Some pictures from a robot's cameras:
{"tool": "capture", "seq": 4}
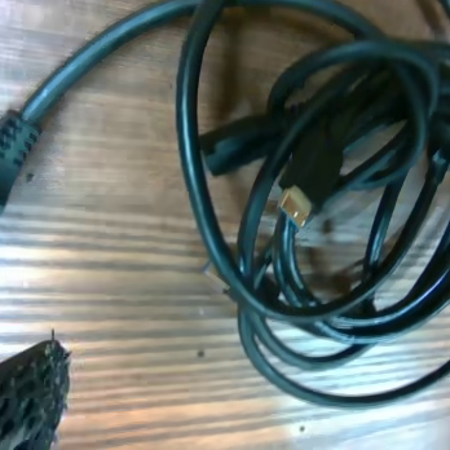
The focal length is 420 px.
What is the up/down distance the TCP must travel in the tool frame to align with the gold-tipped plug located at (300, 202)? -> Up by 1.0 inches
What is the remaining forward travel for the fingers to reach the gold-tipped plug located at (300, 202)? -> Approx. 1.3 inches
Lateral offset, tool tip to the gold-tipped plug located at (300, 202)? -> Right by 0.3 inches
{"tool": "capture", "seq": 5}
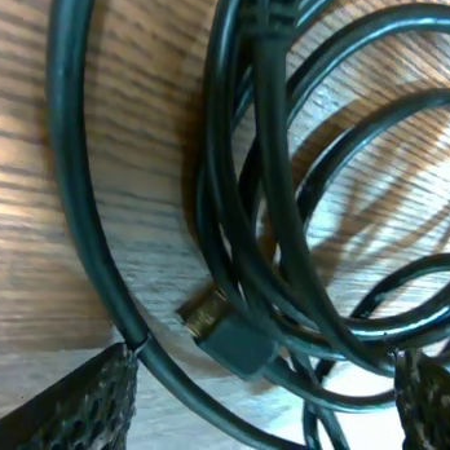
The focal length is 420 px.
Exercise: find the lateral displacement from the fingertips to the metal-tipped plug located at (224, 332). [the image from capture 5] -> Left by 0.4 inches
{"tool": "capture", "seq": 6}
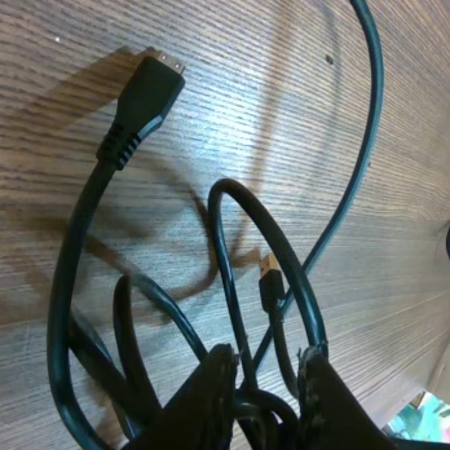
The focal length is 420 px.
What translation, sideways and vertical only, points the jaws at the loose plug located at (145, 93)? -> Left by 1.6 inches; up by 1.9 inches
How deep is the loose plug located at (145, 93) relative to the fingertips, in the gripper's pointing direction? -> Approx. 2.7 inches
